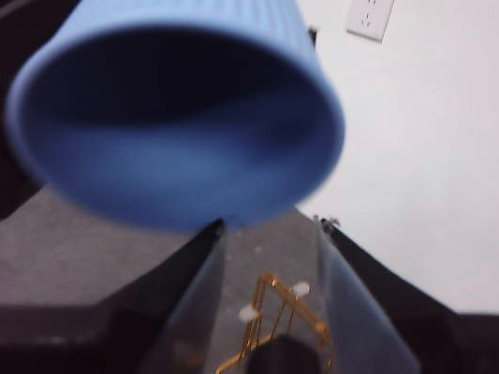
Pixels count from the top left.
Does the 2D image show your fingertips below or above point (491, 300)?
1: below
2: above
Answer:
2: above
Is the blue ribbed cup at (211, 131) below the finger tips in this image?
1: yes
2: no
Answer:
2: no
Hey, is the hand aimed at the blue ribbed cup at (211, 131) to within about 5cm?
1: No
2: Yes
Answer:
2: Yes
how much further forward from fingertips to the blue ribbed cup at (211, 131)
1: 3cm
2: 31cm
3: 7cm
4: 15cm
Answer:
1: 3cm
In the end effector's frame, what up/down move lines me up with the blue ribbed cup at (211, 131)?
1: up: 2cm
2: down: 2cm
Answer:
1: up: 2cm
